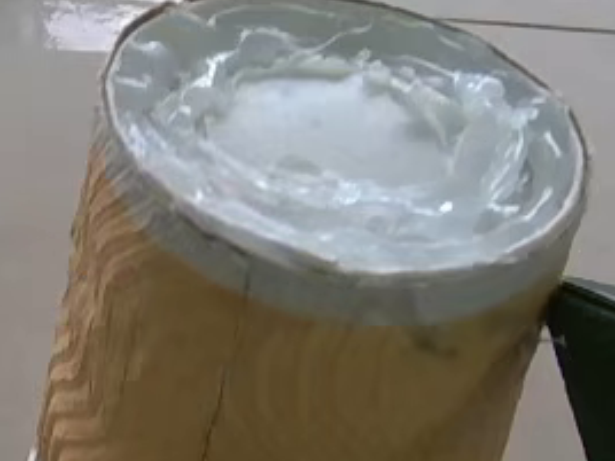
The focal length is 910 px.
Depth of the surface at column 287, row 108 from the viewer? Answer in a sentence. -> I'd estimate 96 millimeters.
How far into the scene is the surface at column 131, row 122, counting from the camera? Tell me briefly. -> Depth: 85 millimeters.
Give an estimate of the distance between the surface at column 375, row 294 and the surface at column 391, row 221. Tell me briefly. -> About 8 millimeters, straight-line.
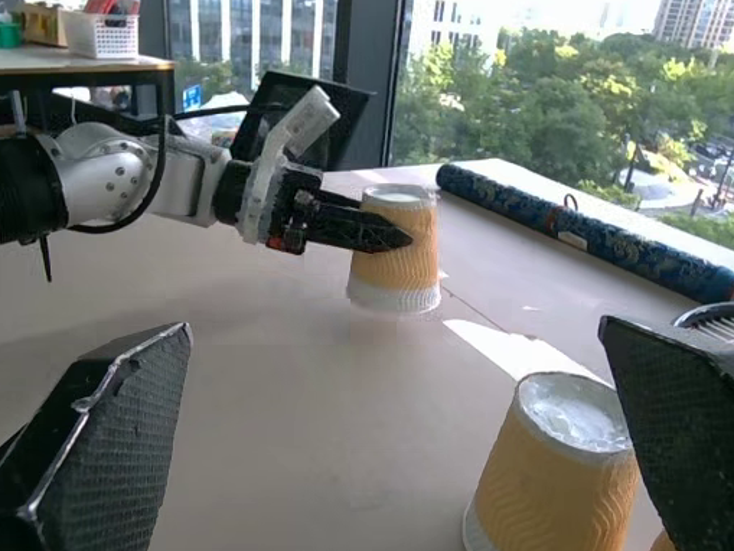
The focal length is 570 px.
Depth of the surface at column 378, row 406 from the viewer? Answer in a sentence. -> I'd estimate 363 millimeters.
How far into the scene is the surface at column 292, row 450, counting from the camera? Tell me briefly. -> Depth: 321 millimeters.
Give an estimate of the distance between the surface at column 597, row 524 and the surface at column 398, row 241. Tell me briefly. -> About 235 millimeters, straight-line.
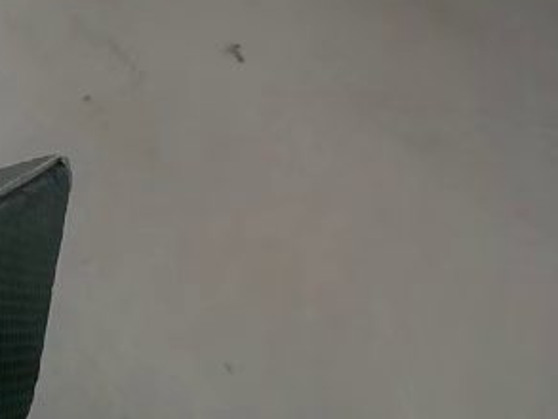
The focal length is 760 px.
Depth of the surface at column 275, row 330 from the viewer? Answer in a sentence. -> I'd estimate 178 millimeters.
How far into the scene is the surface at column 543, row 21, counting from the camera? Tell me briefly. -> Depth: 290 millimeters.
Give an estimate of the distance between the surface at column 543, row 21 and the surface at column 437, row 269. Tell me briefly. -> About 141 millimeters, straight-line.
